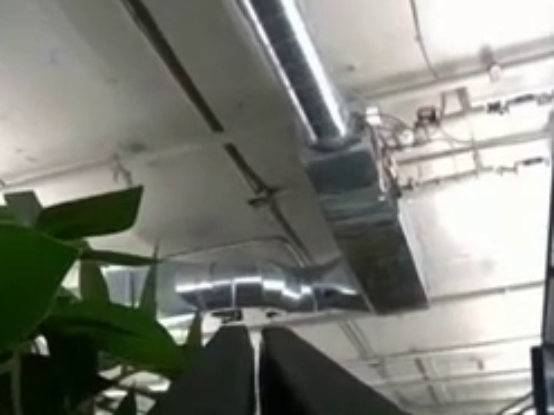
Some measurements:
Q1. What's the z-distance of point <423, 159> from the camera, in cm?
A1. The camera is 322.1 centimetres from point <423, 159>.

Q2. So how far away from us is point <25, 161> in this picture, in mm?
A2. The camera is 3401 millimetres from point <25, 161>.

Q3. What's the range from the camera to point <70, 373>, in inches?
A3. The camera is 7.6 inches from point <70, 373>.

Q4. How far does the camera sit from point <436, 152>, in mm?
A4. Roughly 3171 millimetres.

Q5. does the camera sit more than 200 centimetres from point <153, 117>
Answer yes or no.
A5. yes

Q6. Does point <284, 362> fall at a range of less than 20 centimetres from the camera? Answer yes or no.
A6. yes

